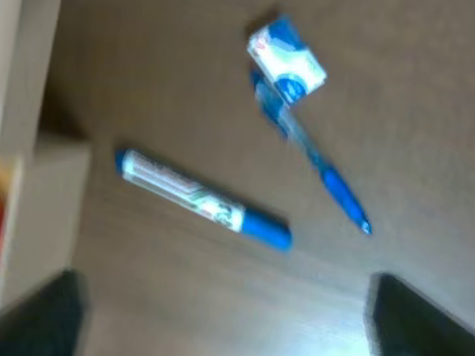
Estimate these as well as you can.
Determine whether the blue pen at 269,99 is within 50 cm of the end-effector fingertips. yes
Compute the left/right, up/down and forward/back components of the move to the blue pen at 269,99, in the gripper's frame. right: 2.7 cm, down: 3.7 cm and forward: 21.9 cm
